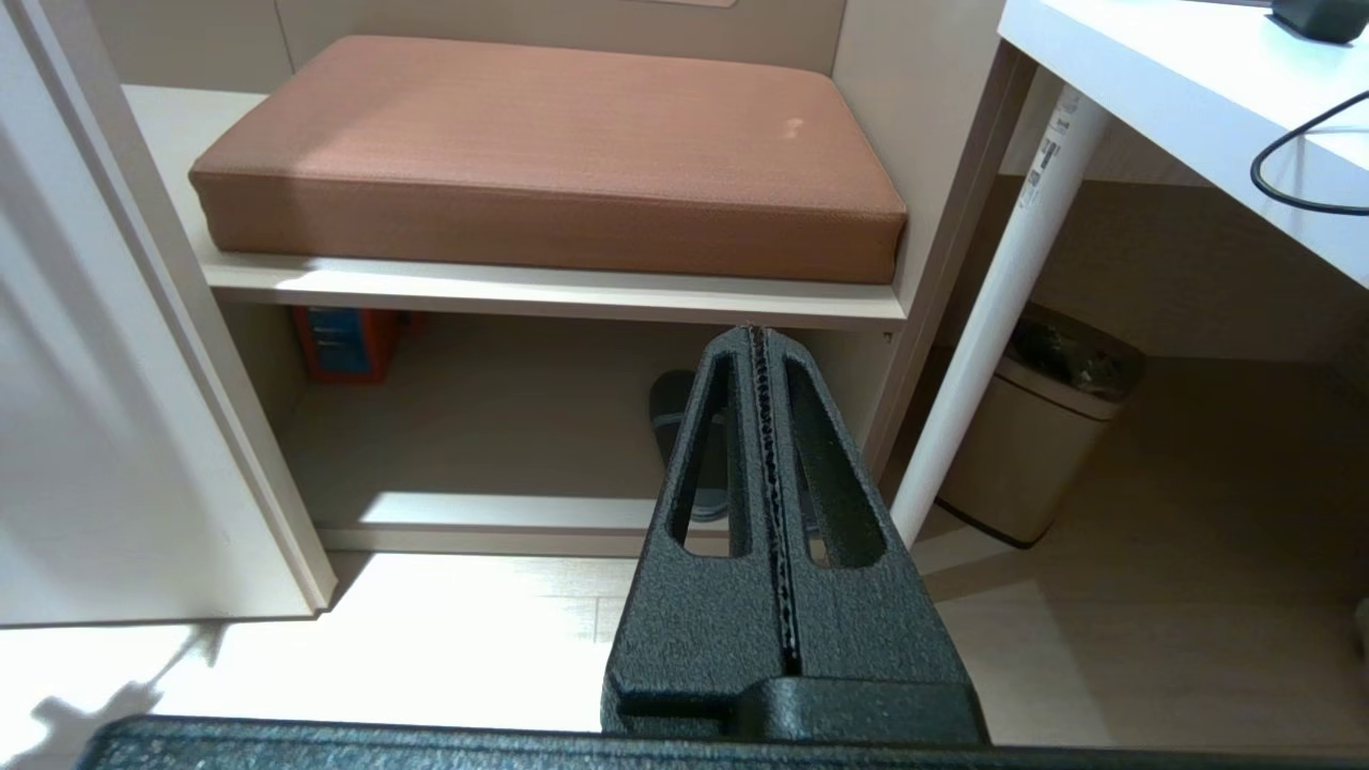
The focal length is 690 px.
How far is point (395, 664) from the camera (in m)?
0.793
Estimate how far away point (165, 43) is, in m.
0.907
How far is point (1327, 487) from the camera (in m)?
1.127
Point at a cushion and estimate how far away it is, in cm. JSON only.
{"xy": [449, 151], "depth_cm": 66.6}
